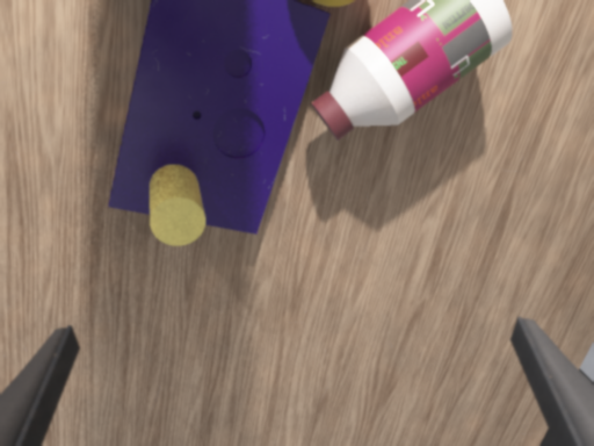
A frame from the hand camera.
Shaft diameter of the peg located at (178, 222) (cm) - 3.2 centimeters
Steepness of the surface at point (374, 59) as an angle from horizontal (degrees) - 48 deg
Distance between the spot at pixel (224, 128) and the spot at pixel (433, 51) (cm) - 13.9 centimeters
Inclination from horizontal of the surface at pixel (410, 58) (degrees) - 24 deg
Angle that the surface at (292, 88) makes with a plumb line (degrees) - 90 deg
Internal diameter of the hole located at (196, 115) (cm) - 0.6 centimeters
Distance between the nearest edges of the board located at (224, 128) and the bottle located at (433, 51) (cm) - 0.7 centimeters
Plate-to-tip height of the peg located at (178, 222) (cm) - 5.2 centimeters
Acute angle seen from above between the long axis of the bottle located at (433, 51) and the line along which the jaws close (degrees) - 33 deg
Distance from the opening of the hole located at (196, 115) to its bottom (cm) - 0.6 centimeters
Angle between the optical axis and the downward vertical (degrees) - 31 deg
